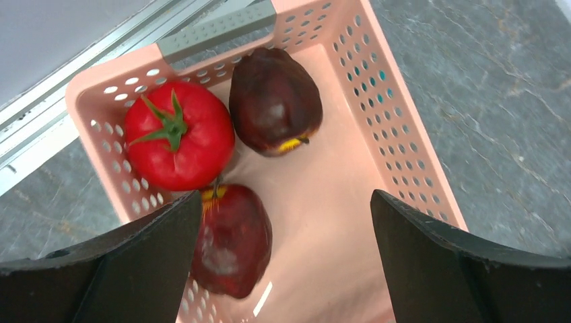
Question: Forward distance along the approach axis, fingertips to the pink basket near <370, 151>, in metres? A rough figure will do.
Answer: 0.11 metres

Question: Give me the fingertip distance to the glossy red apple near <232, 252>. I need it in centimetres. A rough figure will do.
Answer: 7 centimetres

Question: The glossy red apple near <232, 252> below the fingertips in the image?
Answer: Yes

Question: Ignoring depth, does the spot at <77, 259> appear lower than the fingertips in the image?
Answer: Yes

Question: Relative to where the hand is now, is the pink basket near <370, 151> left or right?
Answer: Right

